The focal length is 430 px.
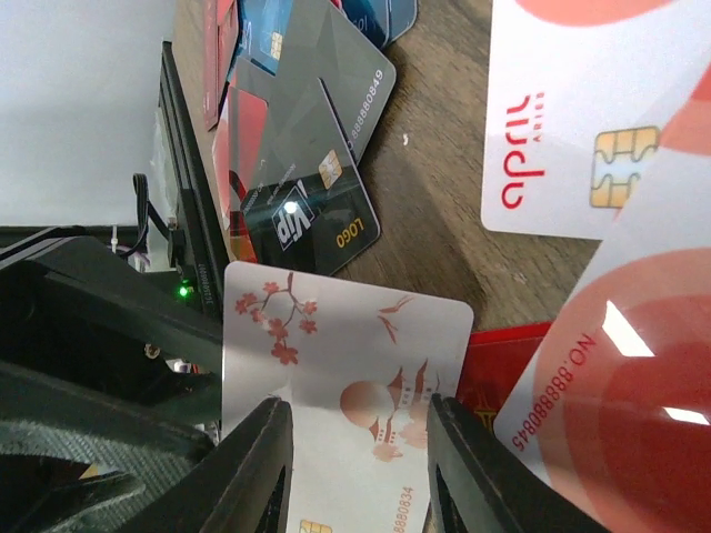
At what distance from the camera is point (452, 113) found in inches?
3.66

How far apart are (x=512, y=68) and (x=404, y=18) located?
3.9 centimetres

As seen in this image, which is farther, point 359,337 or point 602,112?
point 359,337

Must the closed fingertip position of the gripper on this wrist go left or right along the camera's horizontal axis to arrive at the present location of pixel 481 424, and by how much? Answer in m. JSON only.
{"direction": "right", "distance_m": 0.021}

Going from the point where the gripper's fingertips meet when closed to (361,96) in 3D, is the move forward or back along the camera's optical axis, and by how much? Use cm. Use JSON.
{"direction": "forward", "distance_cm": 2.1}

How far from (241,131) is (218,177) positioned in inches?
2.79

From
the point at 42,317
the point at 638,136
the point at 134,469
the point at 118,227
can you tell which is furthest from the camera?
the point at 118,227

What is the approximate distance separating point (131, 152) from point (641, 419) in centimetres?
59.7

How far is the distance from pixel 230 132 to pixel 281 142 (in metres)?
0.070

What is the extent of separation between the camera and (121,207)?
0.600 m

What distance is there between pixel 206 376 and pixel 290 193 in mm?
69

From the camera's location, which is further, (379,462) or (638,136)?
(379,462)

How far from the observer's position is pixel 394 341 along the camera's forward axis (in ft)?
0.302

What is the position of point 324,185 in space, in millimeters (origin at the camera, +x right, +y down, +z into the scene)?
(-9, -25, 136)

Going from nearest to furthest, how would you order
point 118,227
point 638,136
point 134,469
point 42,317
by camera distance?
1. point 638,136
2. point 134,469
3. point 42,317
4. point 118,227

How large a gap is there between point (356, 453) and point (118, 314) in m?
0.070

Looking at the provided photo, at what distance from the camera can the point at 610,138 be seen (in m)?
0.064

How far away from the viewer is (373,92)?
112 mm

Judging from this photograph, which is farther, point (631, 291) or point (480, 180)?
point (480, 180)

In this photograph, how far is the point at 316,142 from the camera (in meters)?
0.136

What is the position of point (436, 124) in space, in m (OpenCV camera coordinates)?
(0.019, -0.032, 0.098)

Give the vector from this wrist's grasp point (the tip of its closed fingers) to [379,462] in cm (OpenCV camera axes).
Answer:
(0.5, 1.2, 0.7)

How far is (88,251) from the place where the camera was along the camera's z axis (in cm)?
12.5

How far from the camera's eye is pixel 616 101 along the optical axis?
63 mm

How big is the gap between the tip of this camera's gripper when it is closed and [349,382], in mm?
9

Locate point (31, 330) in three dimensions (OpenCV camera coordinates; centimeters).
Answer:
(-9.2, 1.8, 12.2)

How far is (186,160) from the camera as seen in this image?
36.5cm
